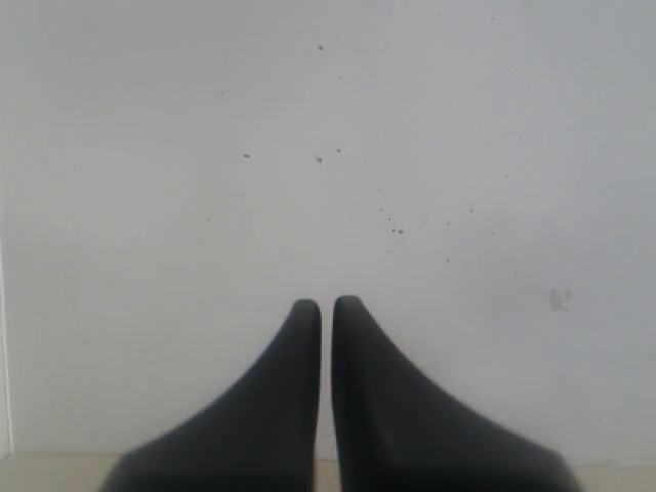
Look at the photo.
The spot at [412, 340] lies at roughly 64 centimeters from the camera.
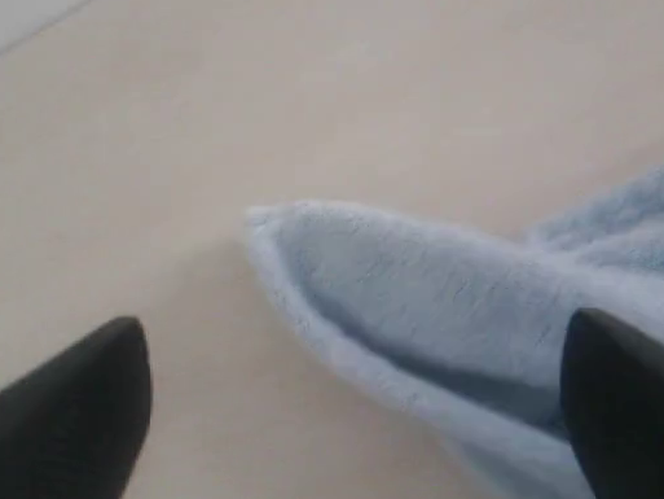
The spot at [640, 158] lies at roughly 27 centimeters from the camera.
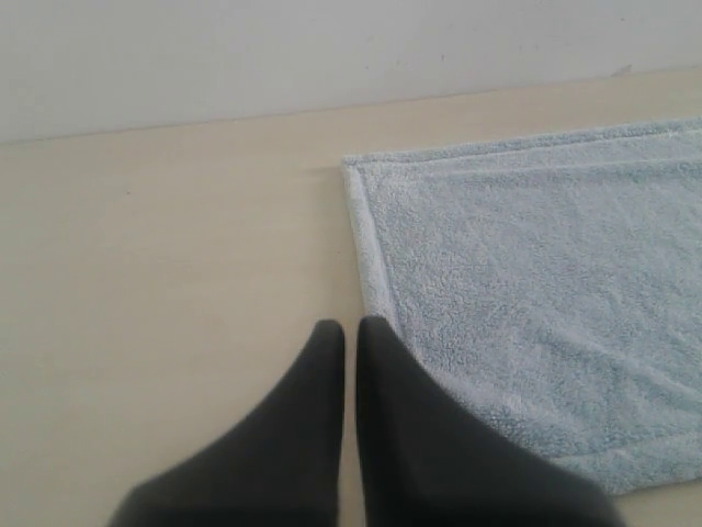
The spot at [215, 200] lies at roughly 51 centimeters from the camera.
